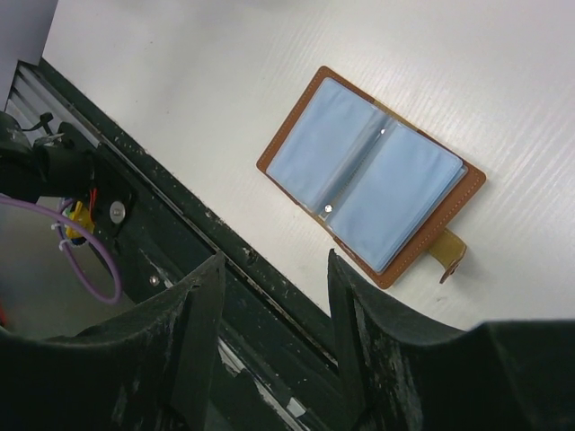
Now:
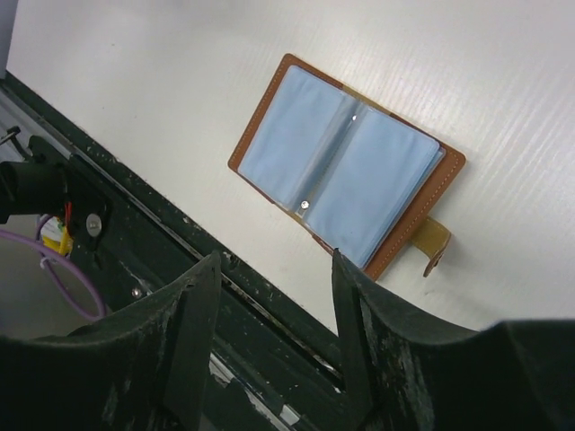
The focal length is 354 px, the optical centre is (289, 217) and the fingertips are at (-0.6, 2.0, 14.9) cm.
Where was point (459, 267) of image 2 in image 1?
[472, 278]
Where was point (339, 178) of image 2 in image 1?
[364, 186]
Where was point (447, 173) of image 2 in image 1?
[468, 189]
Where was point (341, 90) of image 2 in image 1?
[373, 104]
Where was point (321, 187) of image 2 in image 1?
[345, 193]
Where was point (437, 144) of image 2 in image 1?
[460, 161]
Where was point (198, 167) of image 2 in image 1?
[225, 165]
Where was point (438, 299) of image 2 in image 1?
[450, 305]
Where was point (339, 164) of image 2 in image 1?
[365, 174]
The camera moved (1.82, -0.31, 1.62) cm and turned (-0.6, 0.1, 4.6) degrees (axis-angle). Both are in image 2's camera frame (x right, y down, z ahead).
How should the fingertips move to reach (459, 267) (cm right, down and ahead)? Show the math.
In image 1: (472, 278)
Lens distortion: small
Corrected for the turn = (472, 278) rotated by (0.6, -0.1, -4.6) degrees = (475, 259)
Parallax in x = 475 - 459 = 16 px
Pixels from centre = 475 - 289 = 186 px
Depth = (focal length * move right - pixels from centre * move ahead) / parallax = (354 * 1.82 - 186 * 1.62) / 16 = (644.28 - 301.32) / 16 = 342.96 / 16 = 21.4 cm
Right of the camera = (x - centre x) * depth / focal length = (459 - 289) * 21.4 / 354 = 10.3 cm
Down from the camera = (y - centre y) * depth / focal length = (267 - 217) * 21.4 / 354 = 3.0 cm
From the fingertips = (right, down, depth) - fingertips = (10.3, 3.0, 21.4) - (-0.6, 2.0, 14.9) = (10.9, 1.0, 6.5) cm
Is that point where the fingertips would close? no
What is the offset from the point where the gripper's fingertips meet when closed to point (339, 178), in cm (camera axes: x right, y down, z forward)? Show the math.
In image 1: (364, 186)
Lens distortion: small
Corrected for the turn = (364, 186) rotated by (0.6, -0.1, -4.6) degrees = (361, 176)
Parallax in x = 361 - 339 = 22 px
Pixels from centre = 361 - 289 = 72 px
Depth = (focal length * move right - pixels from centre * move ahead) / parallax = (354 * 1.82 - 72 * 1.62) / 22 = (644.28 - 116.64) / 22 = 527.64 / 22 = 24.0 cm
Right of the camera = (x - centre x) * depth / focal length = (339 - 289) * 24.0 / 354 = 3.4 cm
Down from the camera = (y - centre y) * depth / focal length = (178 - 217) * 24.0 / 354 = -2.6 cm
From the fingertips = (right, down, depth) - fingertips = (3.4, -2.6, 24.0) - (-0.6, 2.0, 14.9) = (4.0, -4.6, 9.1) cm
Is that point where the fingertips would close? no
